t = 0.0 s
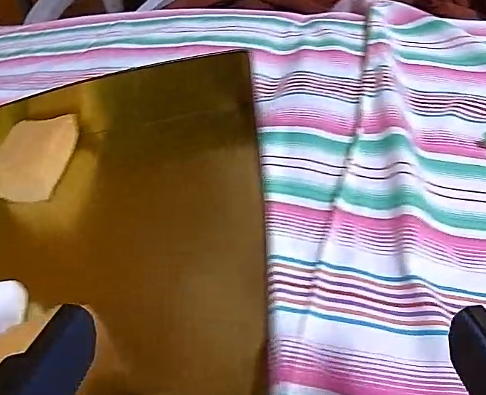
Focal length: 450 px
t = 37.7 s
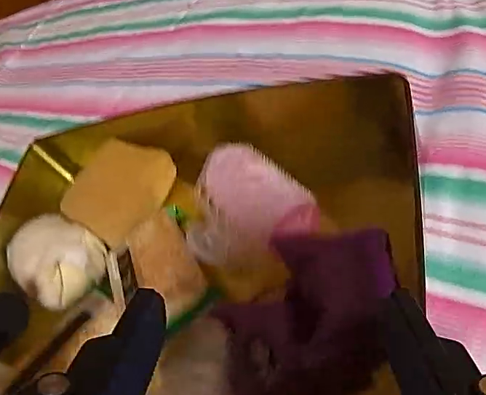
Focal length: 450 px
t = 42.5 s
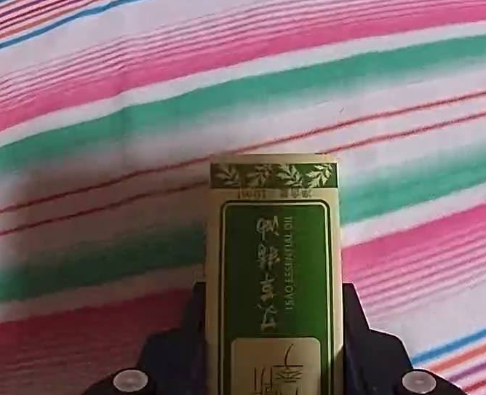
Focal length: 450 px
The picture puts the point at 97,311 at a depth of 12.9 cm.
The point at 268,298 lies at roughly 9.6 cm from the camera.
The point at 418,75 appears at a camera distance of 14.5 cm.
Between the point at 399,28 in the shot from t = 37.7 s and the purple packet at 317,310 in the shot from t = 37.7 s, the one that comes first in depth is the purple packet at 317,310 in the shot from t = 37.7 s.
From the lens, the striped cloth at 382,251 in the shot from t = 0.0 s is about 24.5 cm away.
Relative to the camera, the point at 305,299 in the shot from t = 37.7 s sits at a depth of 17.9 cm.
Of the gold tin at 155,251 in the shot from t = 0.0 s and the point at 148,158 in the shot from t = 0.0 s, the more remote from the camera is the point at 148,158 in the shot from t = 0.0 s.
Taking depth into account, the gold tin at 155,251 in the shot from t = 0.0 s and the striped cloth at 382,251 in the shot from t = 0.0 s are 13.8 cm apart.
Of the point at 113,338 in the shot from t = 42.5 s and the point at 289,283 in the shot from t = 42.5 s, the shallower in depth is the point at 289,283 in the shot from t = 42.5 s.
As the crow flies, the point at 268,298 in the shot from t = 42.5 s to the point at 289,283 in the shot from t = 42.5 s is 0.6 cm.
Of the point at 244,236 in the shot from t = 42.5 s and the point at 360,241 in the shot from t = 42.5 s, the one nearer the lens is the point at 244,236 in the shot from t = 42.5 s.
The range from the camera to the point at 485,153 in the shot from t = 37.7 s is 21.3 cm.
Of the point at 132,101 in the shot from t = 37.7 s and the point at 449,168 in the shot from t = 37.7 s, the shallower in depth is the point at 449,168 in the shot from t = 37.7 s.
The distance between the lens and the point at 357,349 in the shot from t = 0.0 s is 21.0 cm.
